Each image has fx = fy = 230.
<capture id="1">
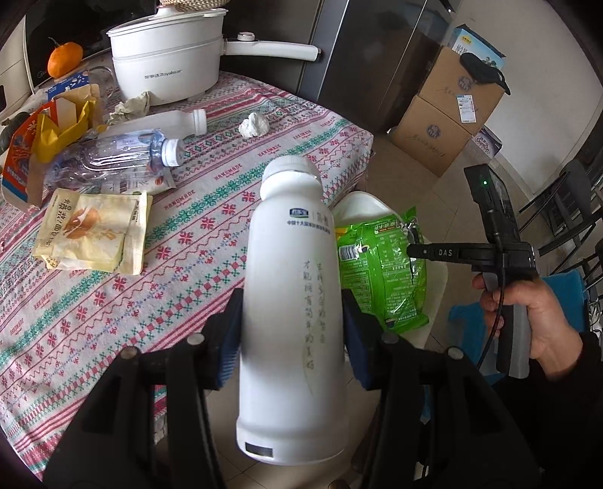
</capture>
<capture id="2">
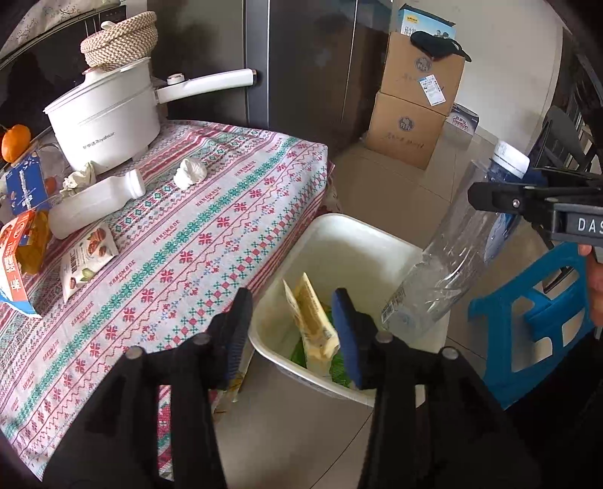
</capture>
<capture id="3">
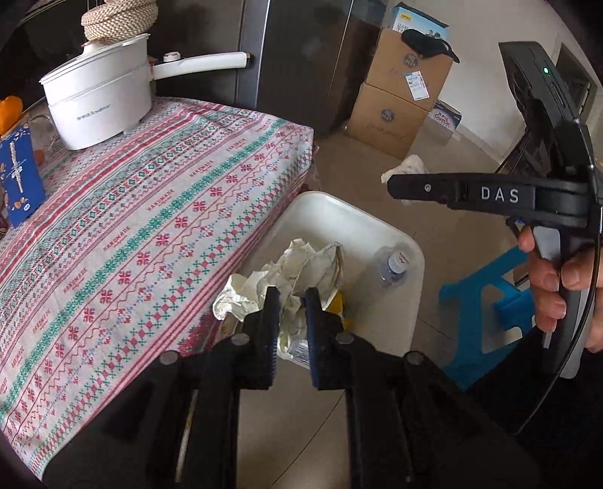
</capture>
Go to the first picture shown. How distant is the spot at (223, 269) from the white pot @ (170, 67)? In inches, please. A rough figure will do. 13 in
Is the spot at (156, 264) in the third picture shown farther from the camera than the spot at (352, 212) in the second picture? no
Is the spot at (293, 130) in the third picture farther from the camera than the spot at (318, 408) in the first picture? yes
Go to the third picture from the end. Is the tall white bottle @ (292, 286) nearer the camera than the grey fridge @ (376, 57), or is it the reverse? the tall white bottle
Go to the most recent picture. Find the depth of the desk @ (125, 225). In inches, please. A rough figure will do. 8 in
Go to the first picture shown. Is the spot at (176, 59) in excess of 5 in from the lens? yes
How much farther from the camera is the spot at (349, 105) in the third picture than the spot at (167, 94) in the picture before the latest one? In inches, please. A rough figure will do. 26 in
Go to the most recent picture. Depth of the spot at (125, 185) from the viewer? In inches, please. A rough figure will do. 10 in
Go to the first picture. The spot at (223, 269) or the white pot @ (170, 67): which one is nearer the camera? the spot at (223, 269)
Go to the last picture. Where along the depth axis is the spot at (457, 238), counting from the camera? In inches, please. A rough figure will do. 30 in
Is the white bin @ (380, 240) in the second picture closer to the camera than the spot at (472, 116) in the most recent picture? yes
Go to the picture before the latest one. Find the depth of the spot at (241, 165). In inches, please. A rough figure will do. 12 in
